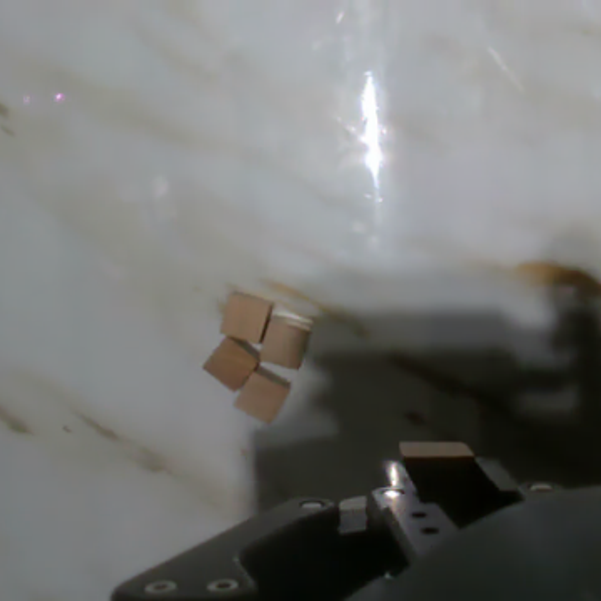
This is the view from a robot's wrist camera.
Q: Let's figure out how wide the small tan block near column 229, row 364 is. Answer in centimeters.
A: 2.0 cm
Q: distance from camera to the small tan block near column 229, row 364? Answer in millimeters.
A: 352 mm
